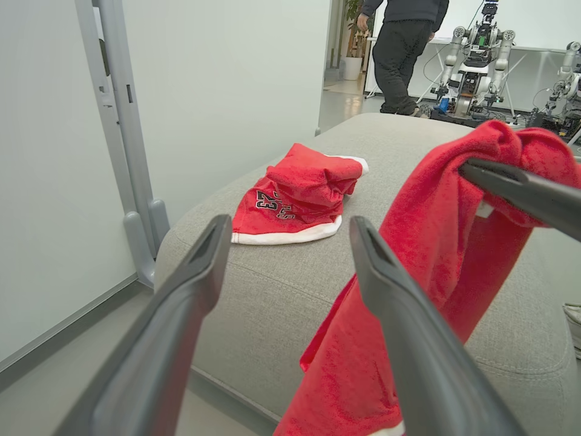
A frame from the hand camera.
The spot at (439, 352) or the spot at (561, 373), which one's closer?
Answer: the spot at (439, 352)
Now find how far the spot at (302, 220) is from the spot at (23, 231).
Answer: roughly 468 millimetres
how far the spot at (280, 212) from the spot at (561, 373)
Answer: roughly 345 millimetres
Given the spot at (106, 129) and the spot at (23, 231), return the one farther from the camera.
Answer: the spot at (106, 129)
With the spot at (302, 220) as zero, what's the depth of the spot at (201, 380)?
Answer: roughly 167 millimetres
